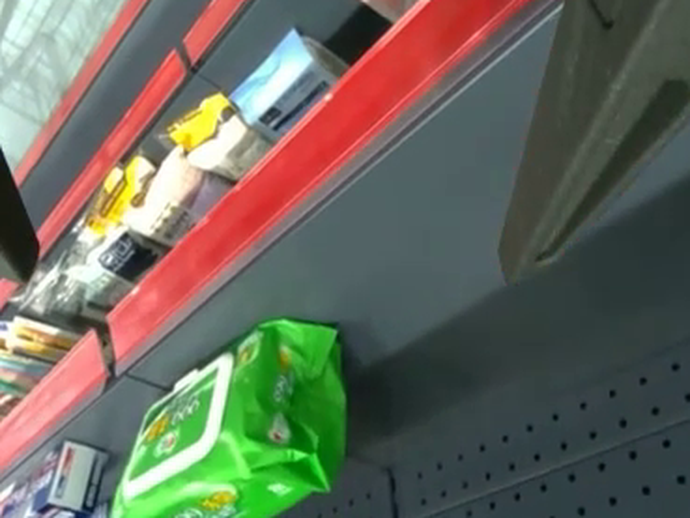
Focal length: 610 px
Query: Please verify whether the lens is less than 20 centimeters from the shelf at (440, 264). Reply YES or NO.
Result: NO
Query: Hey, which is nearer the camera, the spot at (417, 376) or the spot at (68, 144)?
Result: spot at (417, 376)
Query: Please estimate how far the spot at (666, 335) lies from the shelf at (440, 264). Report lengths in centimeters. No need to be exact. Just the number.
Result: 20
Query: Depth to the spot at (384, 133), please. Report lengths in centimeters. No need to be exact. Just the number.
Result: 30
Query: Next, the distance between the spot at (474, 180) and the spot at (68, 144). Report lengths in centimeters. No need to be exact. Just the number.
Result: 114
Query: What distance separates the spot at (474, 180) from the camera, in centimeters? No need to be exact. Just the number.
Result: 33
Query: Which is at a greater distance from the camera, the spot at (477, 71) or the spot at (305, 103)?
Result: spot at (305, 103)
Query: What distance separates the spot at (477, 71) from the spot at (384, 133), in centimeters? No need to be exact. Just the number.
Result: 5
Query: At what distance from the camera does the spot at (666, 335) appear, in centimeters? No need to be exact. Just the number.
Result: 46
